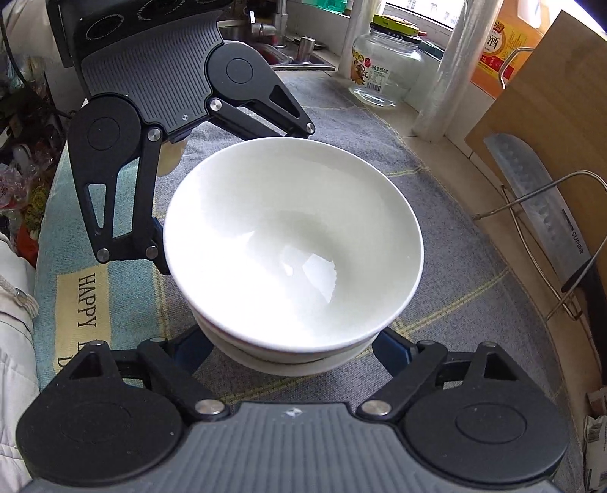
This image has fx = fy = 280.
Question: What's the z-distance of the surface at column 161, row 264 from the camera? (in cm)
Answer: Approx. 14.5 cm

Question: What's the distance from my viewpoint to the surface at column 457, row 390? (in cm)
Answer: Approx. 5.4 cm

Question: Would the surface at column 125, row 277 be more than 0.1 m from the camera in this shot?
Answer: Yes

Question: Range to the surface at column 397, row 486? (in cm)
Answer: Approx. 3.1 cm

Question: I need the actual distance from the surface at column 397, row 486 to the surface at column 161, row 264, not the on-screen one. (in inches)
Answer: Approx. 5.9 in

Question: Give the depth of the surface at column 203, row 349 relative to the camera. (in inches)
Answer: Approx. 4.7 in

